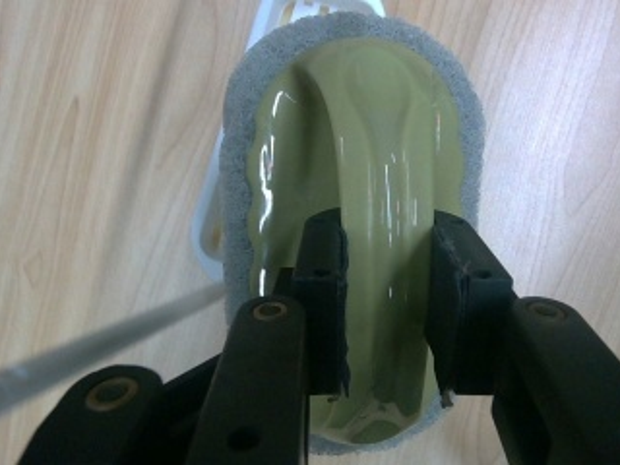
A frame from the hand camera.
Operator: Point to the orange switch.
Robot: not in this picture
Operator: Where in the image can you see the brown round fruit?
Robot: not found
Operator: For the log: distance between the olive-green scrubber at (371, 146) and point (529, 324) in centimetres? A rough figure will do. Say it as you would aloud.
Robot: five centimetres
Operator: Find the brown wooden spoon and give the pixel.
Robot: no brown wooden spoon in view
